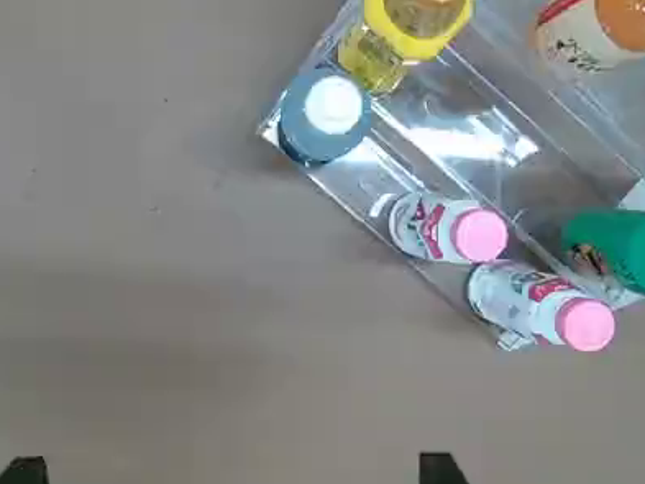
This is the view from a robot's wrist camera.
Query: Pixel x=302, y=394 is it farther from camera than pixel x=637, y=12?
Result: Yes.
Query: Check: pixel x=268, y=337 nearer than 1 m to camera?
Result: Yes.
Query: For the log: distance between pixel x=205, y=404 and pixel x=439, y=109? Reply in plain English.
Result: Estimated: 0.386 m.
